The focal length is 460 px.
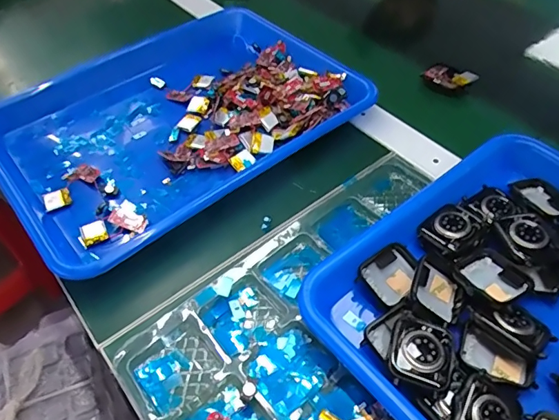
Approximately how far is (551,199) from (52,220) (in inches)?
15.98

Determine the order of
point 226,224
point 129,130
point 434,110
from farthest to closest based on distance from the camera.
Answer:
point 434,110 > point 129,130 > point 226,224

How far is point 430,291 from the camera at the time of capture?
0.999 ft

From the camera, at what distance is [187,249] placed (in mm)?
381

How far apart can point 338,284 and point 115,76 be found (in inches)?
14.19

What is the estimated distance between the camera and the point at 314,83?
0.454 m

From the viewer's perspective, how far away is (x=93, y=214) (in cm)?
37.7

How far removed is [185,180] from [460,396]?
0.270 m

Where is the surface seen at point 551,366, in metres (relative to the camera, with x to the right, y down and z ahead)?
(0.164, 0.094, 0.280)

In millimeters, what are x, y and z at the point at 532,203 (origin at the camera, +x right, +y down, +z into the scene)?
(186, -5, 341)

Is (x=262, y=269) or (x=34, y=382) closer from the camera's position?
(x=262, y=269)

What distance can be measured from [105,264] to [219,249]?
9.3 cm

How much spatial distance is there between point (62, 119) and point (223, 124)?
19.0 centimetres

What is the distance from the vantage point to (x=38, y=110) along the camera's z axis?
484 millimetres

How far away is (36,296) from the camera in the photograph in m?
1.257

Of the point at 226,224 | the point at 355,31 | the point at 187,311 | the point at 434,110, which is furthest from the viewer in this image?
the point at 434,110

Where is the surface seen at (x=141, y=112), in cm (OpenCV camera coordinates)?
(-14.0, -9.8, 47.0)

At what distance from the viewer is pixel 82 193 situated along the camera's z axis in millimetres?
406

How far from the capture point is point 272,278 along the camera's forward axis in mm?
347

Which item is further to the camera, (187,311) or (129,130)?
(129,130)

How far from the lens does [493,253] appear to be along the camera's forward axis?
31.3 centimetres

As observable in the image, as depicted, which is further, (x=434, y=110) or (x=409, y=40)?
(x=434, y=110)

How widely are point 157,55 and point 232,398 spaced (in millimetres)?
403
